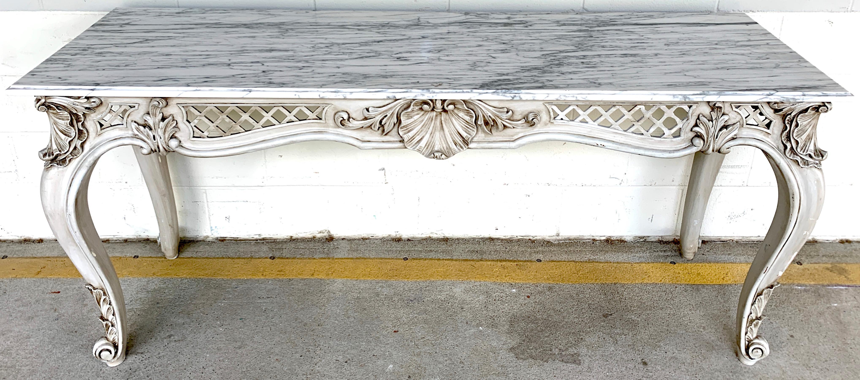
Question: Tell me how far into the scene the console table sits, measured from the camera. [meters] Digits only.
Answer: 1.72

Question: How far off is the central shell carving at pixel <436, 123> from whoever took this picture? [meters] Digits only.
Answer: 1.75

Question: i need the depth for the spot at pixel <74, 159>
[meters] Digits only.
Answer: 1.80

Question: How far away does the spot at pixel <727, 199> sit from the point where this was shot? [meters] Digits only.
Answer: 2.59

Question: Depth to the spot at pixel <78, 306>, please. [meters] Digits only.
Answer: 2.36

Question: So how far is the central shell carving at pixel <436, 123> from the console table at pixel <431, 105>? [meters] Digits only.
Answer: 0.05

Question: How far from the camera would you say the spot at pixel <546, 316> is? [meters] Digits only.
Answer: 2.33

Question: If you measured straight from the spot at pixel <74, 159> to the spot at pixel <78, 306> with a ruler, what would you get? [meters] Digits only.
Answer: 0.72

